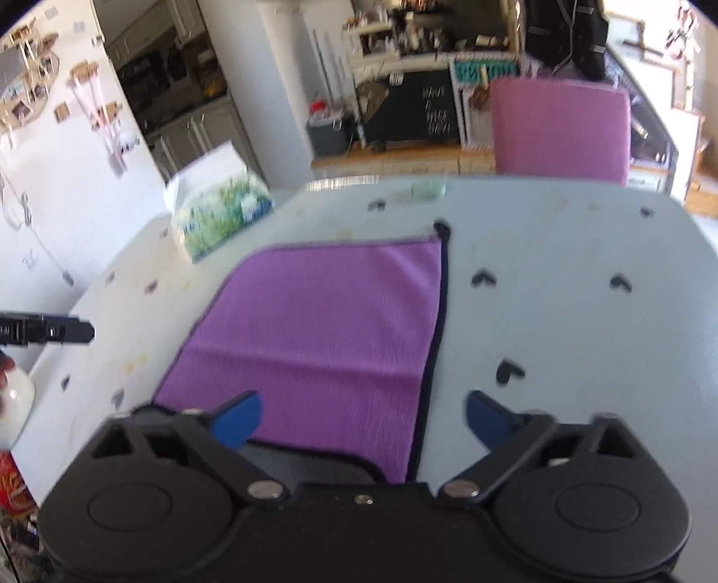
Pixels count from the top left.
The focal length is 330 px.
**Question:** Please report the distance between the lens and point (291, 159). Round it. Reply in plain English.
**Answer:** Along the camera's viewing axis, point (291, 159) is 2.13 m out.

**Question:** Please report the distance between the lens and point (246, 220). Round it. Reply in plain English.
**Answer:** Along the camera's viewing axis, point (246, 220) is 0.53 m out.

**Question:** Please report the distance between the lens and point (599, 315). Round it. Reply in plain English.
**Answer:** Along the camera's viewing axis, point (599, 315) is 0.26 m out.

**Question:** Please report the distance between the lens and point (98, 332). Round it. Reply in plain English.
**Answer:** Along the camera's viewing axis, point (98, 332) is 0.45 m out.

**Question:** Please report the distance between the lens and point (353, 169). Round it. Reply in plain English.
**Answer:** Along the camera's viewing axis, point (353, 169) is 2.06 m out.

